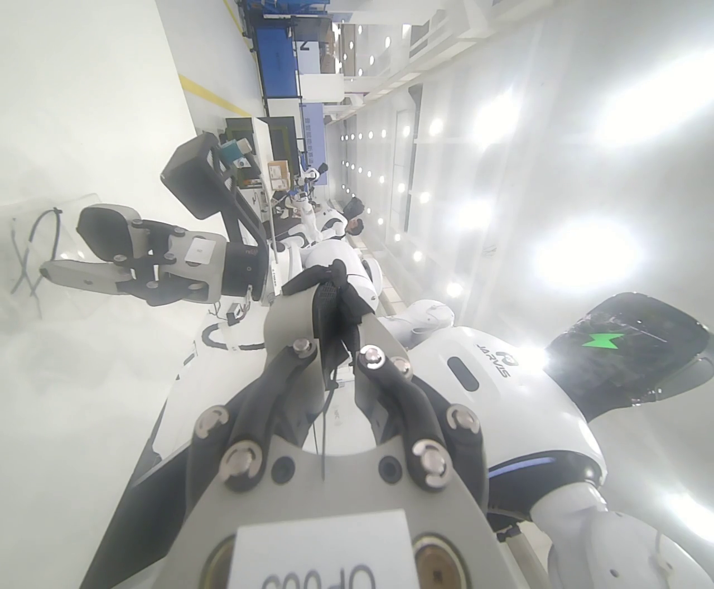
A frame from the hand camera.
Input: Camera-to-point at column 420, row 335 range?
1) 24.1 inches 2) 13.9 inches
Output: 1) 24.1 inches
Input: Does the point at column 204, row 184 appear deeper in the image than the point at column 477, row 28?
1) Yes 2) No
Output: 2) No
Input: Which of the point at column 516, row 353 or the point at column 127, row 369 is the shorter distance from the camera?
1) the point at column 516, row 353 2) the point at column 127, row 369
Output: 2) the point at column 127, row 369
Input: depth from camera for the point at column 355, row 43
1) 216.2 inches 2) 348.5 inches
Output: 1) 216.2 inches
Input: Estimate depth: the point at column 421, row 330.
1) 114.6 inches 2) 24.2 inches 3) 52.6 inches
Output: 2) 24.2 inches
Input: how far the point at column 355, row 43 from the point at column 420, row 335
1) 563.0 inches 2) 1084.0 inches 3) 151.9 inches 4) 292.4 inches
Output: 4) 292.4 inches
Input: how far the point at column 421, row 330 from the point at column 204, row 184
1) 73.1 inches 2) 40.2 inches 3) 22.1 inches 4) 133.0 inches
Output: 3) 22.1 inches
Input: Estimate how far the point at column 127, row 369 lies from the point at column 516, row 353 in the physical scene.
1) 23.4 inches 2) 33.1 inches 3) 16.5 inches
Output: 1) 23.4 inches
